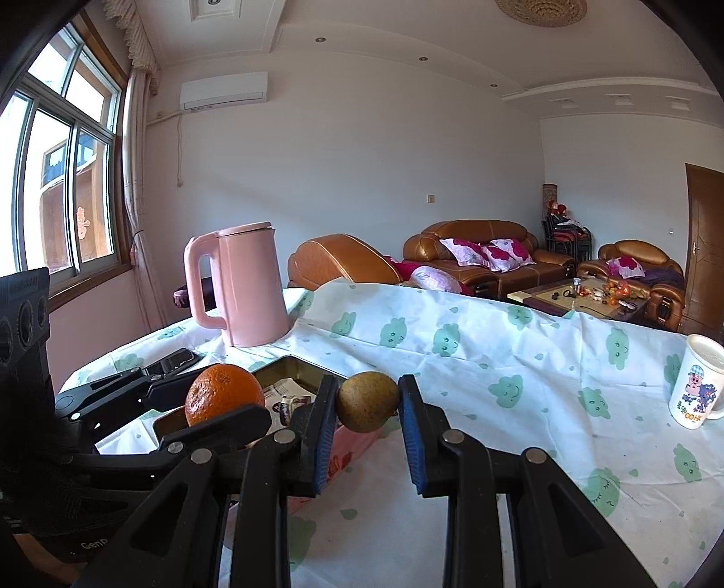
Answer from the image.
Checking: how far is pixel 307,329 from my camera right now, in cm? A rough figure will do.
Roughly 50 centimetres from the viewpoint.
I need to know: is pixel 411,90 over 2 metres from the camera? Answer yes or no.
yes
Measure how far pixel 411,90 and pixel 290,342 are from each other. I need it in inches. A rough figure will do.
About 127 inches, straight-line.
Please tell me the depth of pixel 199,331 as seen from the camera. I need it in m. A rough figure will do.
0.50 metres.
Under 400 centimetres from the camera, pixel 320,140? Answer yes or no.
yes
